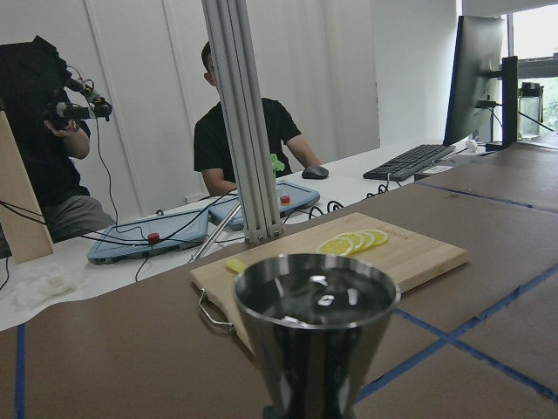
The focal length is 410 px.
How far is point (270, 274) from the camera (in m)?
0.19
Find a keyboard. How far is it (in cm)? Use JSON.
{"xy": [413, 161], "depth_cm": 141.9}
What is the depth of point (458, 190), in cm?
84.0
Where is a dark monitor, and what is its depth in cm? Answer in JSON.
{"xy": [477, 72], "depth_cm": 111.8}
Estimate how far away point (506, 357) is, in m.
0.39
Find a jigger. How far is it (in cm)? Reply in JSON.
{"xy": [316, 310], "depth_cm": 17.8}
